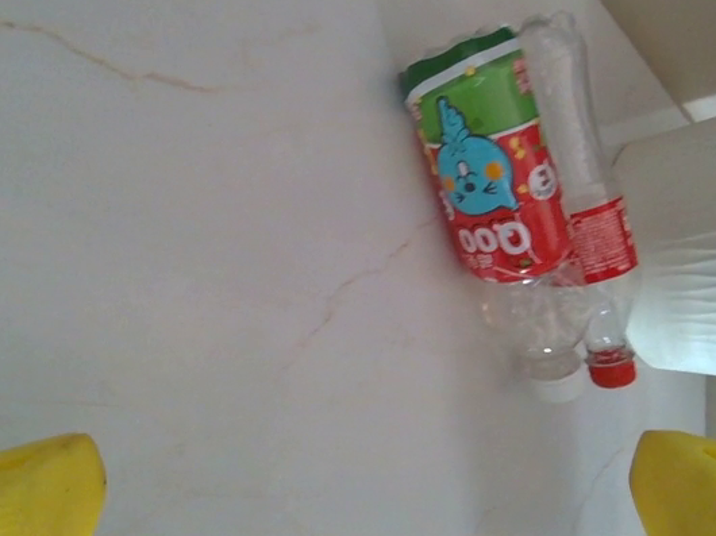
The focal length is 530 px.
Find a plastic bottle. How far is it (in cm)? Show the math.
Position in the image: (553, 46)
Edge pixels: (551, 18), (627, 383)
Size in pixels = √((627 − 551)² + (383 − 18)²) = 373 px
True size ≈ 23.5 cm
Distance from the camera = focal length × true size / size in pixels = 530 × 23.5 / 373 = 33.4 cm
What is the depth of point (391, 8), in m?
0.286
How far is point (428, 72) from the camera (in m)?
0.252
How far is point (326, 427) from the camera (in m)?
0.235
